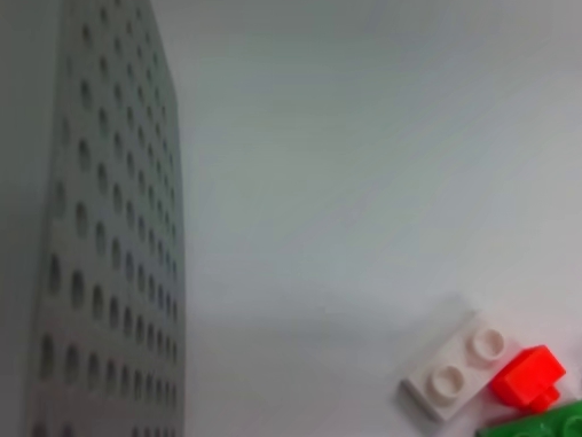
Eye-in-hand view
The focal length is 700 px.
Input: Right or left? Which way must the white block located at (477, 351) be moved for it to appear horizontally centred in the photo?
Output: left
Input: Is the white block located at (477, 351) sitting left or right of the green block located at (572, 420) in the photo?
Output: left
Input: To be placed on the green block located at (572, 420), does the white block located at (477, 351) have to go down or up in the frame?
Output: down
